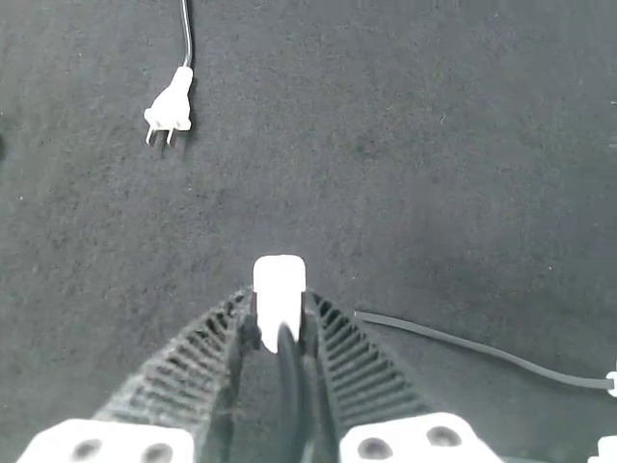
Looking through the camera, the surface at column 418, row 290 is about 22.8 cm away.
Straight-line distance, the surface at column 418, row 290 to the surface at column 390, row 241: 2.9 cm.
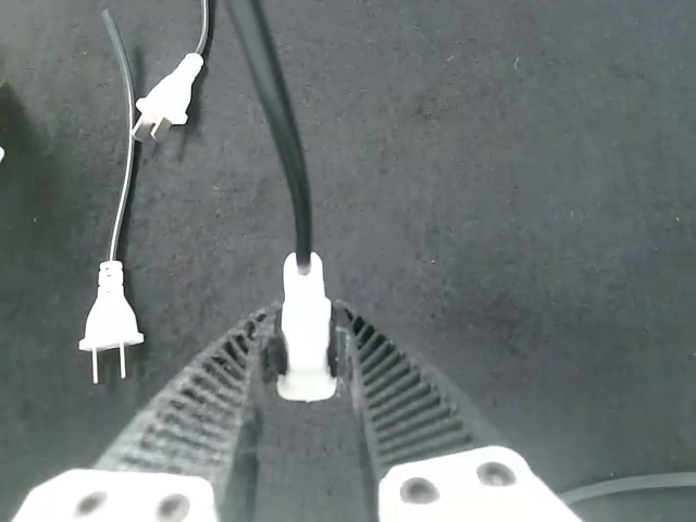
Looking through the camera, the plug at column 110, row 319 is about 21.0 cm away.
Straight-line distance, the surface at column 514, row 374 to the plug at column 110, row 319: 16.9 cm.
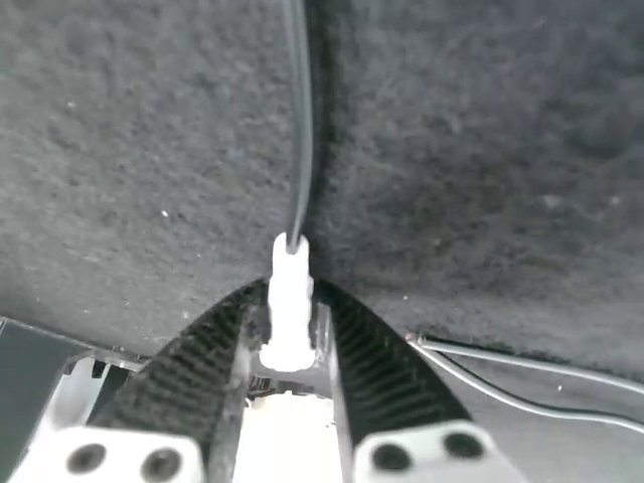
Looking through the camera, the white two-prong plug at column 289, row 297 is about 11.3 cm away.
Straight-line distance, the surface at column 53, row 130 to the white two-prong plug at column 289, row 297: 6.2 cm.
